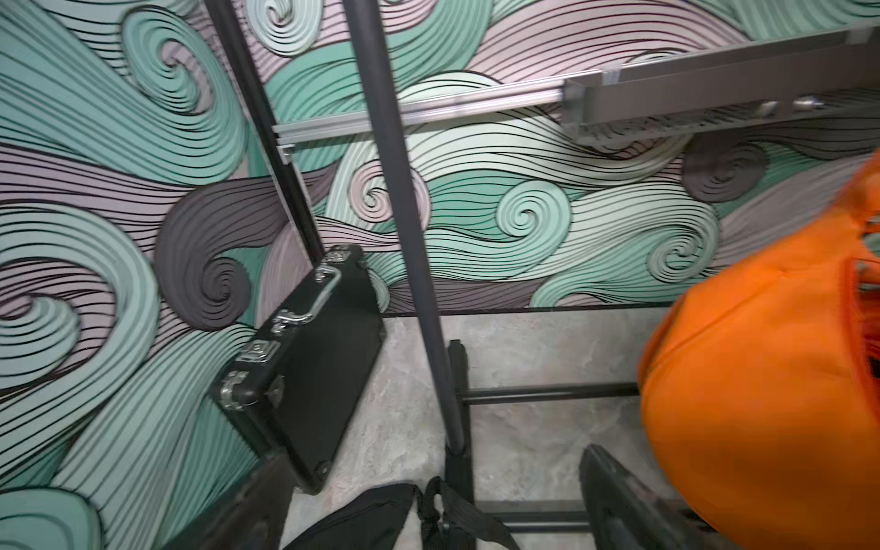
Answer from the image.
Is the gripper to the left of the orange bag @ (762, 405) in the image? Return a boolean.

True

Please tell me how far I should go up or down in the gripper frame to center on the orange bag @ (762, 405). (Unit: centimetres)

It's 10.7 centimetres down.

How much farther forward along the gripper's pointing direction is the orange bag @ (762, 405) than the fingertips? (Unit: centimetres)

11.6 centimetres in the pointing direction.

